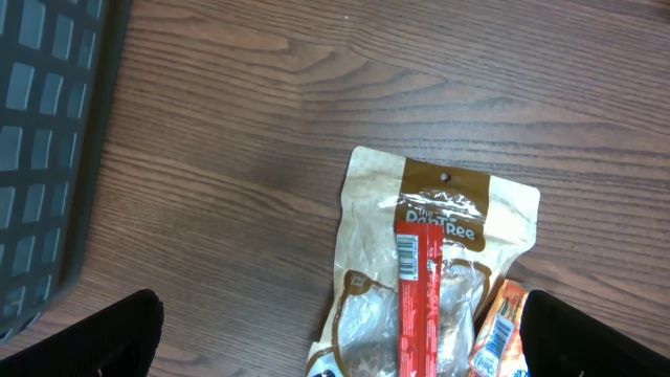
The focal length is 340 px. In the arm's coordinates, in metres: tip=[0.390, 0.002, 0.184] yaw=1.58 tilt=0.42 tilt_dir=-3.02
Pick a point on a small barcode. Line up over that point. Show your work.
Small barcode: pixel (408, 241)
Where the gripper would land: (345, 222)
Offset right in the picture ≈ 0.047 m
Offset up in the picture ≈ -0.009 m
Picture right, in the arm's axes = (cos(yaw), sin(yaw)) = (cos(1.58), sin(1.58)) = (-0.009, 1.000)
Picture up, in the arm's axes = (-sin(yaw), cos(yaw)) = (-1.000, -0.009)
Move = offset right × picture right + offset up × picture up = 0.047 × (-0.009, 1.000) + (-0.009) × (-1.000, -0.009) = (0.009, 0.047) m
Target = tip + move = (0.390, 0.002) + (0.009, 0.047) = (0.399, 0.049) m
Distance to move = √(0.009² + 0.047²) = 0.048 m
Lined up to begin with (within 0.02 m)? 0.048 ≥ 0.02, so no
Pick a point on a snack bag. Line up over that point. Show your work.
Snack bag: pixel (399, 189)
Where the gripper would land: (345, 222)
Offset right in the picture ≈ 0.042 m
Offset up in the picture ≈ 0.028 m
Picture right, in the arm's axes = (cos(yaw), sin(yaw)) = (cos(1.58), sin(1.58)) = (-0.009, 1.000)
Picture up, in the arm's axes = (-sin(yaw), cos(yaw)) = (-1.000, -0.009)
Move = offset right × picture right + offset up × picture up = 0.042 × (-0.009, 1.000) + 0.028 × (-1.000, -0.009) = (-0.028, 0.042) m
Target = tip + move = (0.390, 0.002) + (-0.028, 0.042) = (0.362, 0.044) m
Distance to move = √((-0.028)² + 0.042²) = 0.050 m
Lined up to begin with (within 0.02 m)? 0.050 ≥ 0.02, so no
